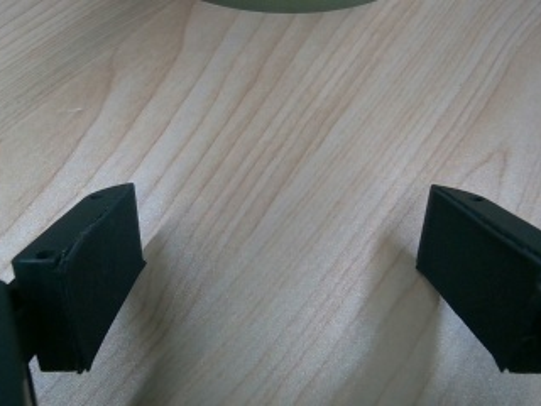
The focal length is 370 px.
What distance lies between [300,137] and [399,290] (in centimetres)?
5.5

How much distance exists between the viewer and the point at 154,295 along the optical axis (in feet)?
0.314

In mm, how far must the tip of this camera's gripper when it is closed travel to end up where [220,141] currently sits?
34

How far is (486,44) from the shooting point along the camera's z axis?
0.473 ft

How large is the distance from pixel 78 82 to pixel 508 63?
0.517ft

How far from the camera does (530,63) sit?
0.141 meters

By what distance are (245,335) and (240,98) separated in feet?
0.254

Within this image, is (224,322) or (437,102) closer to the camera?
(224,322)

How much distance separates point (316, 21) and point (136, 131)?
0.084 m

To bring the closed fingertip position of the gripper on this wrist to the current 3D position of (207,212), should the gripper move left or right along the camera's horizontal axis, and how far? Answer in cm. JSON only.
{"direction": "left", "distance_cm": 2.3}

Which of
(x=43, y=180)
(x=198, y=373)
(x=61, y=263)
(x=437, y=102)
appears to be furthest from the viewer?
(x=437, y=102)

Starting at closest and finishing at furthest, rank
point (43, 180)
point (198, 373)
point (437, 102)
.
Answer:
point (198, 373)
point (43, 180)
point (437, 102)

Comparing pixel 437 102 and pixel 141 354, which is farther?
pixel 437 102

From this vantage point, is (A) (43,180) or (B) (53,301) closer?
(B) (53,301)

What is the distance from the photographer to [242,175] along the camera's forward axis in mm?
113

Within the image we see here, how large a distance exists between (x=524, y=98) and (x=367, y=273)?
0.089m

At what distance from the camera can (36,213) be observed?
4.10 inches

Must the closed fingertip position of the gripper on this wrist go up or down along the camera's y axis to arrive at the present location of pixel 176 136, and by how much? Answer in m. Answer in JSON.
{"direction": "up", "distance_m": 0.028}

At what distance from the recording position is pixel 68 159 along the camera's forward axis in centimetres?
11.3

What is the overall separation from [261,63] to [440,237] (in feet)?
0.288

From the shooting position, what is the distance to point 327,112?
12.6 centimetres

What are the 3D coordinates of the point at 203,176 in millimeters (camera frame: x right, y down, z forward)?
(-21, -8, 112)

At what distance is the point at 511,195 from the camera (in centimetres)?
11.5

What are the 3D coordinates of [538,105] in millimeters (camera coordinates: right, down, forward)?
(93, -34, 132)

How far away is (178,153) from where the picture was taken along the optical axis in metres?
0.116

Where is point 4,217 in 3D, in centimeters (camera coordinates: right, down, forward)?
(-7.9, 0.4, 10.3)

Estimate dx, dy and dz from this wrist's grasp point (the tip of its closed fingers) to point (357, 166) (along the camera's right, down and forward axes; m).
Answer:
(0.023, -0.018, 0.004)
